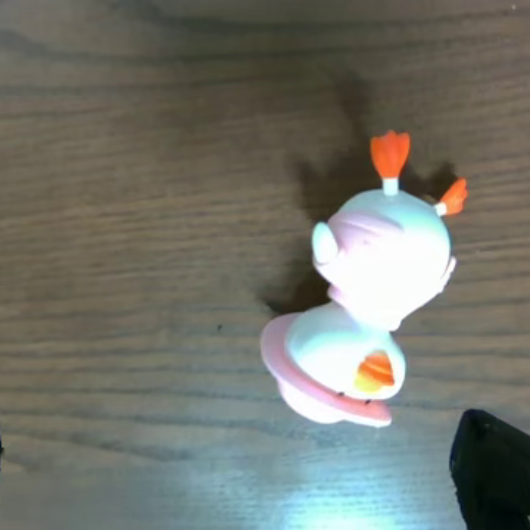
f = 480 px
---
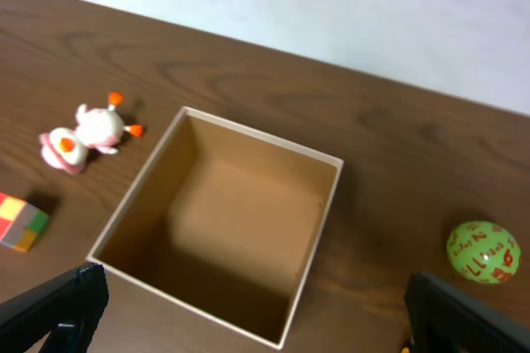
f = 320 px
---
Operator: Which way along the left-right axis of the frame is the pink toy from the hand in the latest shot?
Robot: Left.
